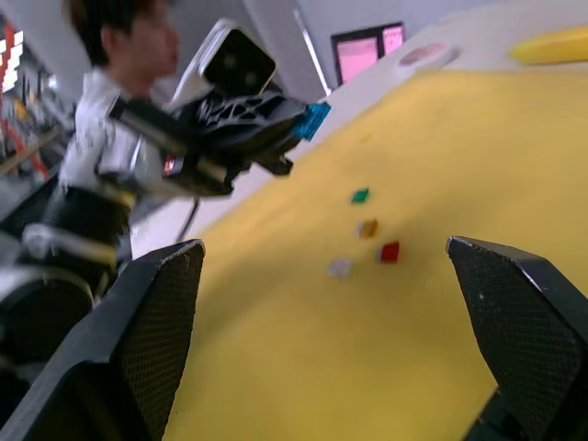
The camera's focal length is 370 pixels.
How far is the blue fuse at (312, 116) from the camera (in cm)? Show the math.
Physical span ≈ 1.7 cm
Opposite edges: (300, 138), (321, 103)
Span in the image = √((321 − 300)² + (138 − 103)²) = 41 px
Distance from the camera = focal length × physical span / span in the image = 370 × 1.7 / 41 = 15.3 cm
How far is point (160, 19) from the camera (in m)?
0.831
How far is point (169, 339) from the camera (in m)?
0.075
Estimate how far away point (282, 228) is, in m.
0.405
